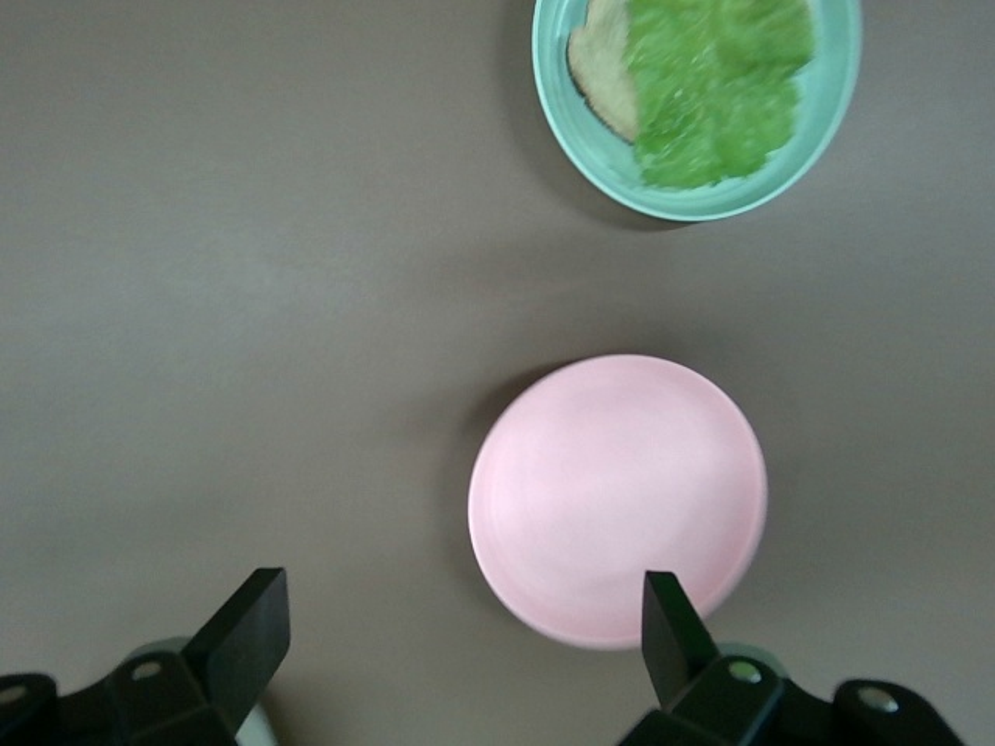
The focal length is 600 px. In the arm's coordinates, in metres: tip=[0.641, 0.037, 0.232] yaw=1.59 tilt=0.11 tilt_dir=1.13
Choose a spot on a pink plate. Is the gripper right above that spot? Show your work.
Pink plate: at (619, 498)
Going straight down, the gripper lands at: (451, 424)
Gap right in the image ≈ 0.115 m
Gap up in the image ≈ -0.057 m
Image right, in the arm's axes = (cos(yaw), sin(yaw)) = (cos(1.59), sin(1.59)) = (-0.019, 1.000)
Image up, in the arm's axes = (-sin(yaw), cos(yaw)) = (-1.000, -0.019)
Move = gap right × image right + gap up × image up = 0.115 × (-0.019, 1.000) + (-0.057) × (-1.000, -0.019) = (0.055, 0.116) m
Goal = tip + move = (0.641, 0.037) + (0.055, 0.116) = (0.696, 0.153) m
Distance to move = √(0.055² + 0.116²) = 0.128 m
Lined up (within 0.02 m)? 0.128 ≥ 0.02, so no
